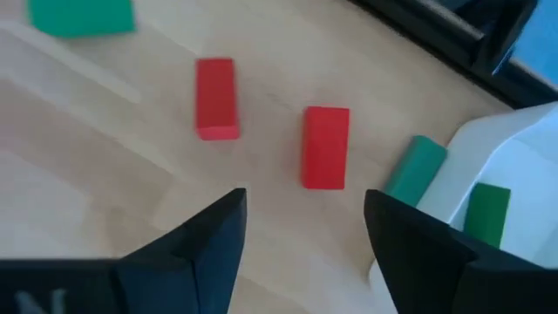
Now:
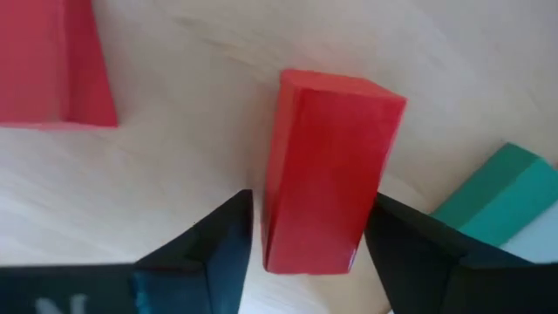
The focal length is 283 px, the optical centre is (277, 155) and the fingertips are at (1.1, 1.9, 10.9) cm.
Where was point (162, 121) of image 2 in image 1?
[256, 134]
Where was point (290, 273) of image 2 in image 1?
[315, 188]
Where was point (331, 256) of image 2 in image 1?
[336, 178]
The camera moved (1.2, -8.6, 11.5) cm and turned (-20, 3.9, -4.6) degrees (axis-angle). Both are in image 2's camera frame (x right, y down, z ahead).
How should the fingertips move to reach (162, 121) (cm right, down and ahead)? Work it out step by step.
Same point in image 1: (256, 134)
Lens distortion: small
With the camera's turn undone = (256, 134) rotated by (20, -3.9, 4.6) degrees = (240, 24)
Disparity in y = 24 − 121 = -97 px
Pixels from centre = 24 − 155 = -131 px
Depth = (focal length × move down − pixels from centre × move ahead) / disparity = (283 × (-8.6) − (-131) × 11.5) / (-97) = (-2433.8 − (-1506.5)) / (-97) = -927.3 / (-97) = 9.6 cm
Right of the camera = (x − centre x) × depth / focal length = (162 − 277) × 9.6 / 283 = -3.9 cm
Down from the camera = (y − centre y) × depth / focal length = (121 − 155) × 9.6 / 283 = -1.2 cm
From the fingertips = (right, down, depth) − fingertips = (-3.9, -1.2, 9.6) − (1.1, 1.9, 10.9) = (-5.0, -3.1, -1.3) cm
Would the fingertips close on that exact spot? no
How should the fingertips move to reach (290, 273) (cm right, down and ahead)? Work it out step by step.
Same point in image 1: (315, 188)
Lens distortion: small
With the camera's turn undone = (315, 188) rotated by (20, -3.9, 4.6) degrees = (297, 90)
Disparity in y = 90 − 273 = -183 px
Pixels from centre = 90 − 155 = -65 px
Depth = (focal length × move down − pixels from centre × move ahead) / disparity = (283 × (-8.6) − (-65) × 11.5) / (-183) = (-2433.8 − (-747.5)) / (-183) = -1686.3 / (-183) = 9.2 cm
Right of the camera = (x − centre x) × depth / focal length = (290 − 277) × 9.2 / 283 = 0.4 cm
Down from the camera = (y − centre y) × depth / focal length = (273 − 155) × 9.2 / 283 = 3.8 cm
From the fingertips = (right, down, depth) − fingertips = (0.4, 3.8, 9.2) − (1.1, 1.9, 10.9) = (-0.7, 1.9, -1.7) cm
Would the fingertips close on that exact spot? maybe
